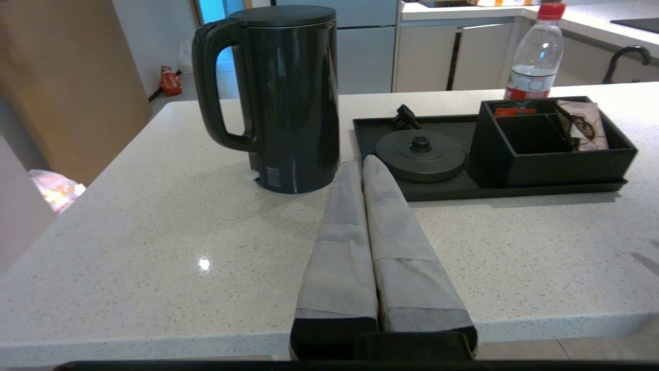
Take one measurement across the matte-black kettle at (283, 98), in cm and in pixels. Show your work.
Physical span ≈ 17.3 cm
Opposite edges: (199, 102), (337, 97)
Apparent span = √((337 − 199)² + (102 − 97)²) = 138 px
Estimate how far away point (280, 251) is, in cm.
39.2
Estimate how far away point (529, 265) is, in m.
0.37
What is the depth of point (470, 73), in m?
1.97
